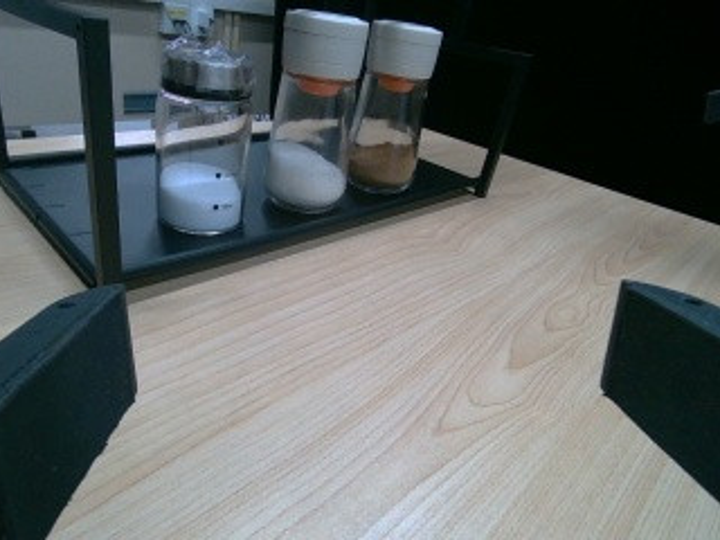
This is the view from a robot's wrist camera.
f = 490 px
Question: Locate a shaker and estimate the distance from the camera (millimetres).
Answer: (201, 140), 306 mm

Question: For this photo, is point (201, 291) or point (514, 91) closer to the camera? Answer in a sentence.
Answer: Point (201, 291) is closer to the camera.

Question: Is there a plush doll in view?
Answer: no

